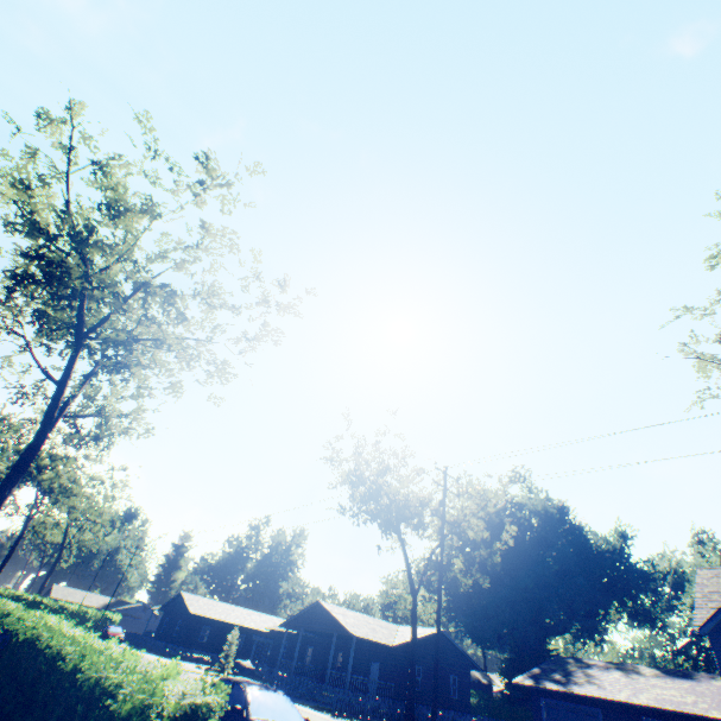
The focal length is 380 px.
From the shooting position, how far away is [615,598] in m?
45.7

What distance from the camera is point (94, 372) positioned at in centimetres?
2256

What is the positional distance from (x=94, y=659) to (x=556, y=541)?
5525 cm

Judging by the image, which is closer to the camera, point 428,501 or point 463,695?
point 428,501

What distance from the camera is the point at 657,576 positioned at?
146ft

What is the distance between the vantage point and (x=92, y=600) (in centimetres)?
7764

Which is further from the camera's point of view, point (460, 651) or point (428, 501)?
point (460, 651)

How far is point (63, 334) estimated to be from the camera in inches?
690

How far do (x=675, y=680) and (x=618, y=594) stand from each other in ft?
99.5

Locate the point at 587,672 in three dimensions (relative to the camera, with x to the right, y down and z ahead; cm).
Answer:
(1441, 1984, 2335)

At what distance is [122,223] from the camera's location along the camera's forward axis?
18.2m

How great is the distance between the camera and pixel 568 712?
70.5 feet

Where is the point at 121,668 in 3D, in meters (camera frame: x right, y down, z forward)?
(-3.78, 4.90, 6.02)

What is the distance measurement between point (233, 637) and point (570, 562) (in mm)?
39662

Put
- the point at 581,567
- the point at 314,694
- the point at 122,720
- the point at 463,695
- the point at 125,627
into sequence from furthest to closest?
the point at 125,627 → the point at 581,567 → the point at 463,695 → the point at 314,694 → the point at 122,720

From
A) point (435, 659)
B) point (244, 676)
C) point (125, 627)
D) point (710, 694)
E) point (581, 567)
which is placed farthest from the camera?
point (125, 627)

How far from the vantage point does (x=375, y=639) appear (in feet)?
99.1

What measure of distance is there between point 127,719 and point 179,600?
195 feet

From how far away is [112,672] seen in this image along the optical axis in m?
5.68

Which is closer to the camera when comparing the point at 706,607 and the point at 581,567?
the point at 706,607

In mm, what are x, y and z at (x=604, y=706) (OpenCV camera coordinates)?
(13580, 19282, 20456)

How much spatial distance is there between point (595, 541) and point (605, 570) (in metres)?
3.78

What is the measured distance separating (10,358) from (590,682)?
39825 mm
